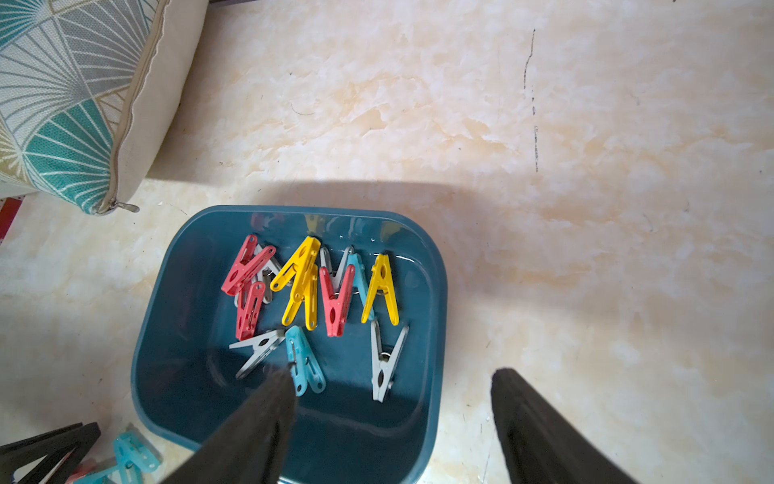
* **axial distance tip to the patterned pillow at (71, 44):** 0.227 meters
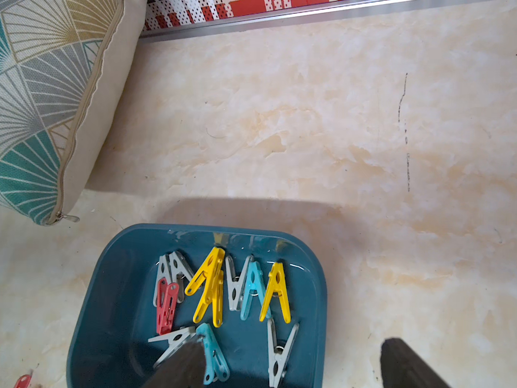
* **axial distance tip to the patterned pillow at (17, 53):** 0.266 meters
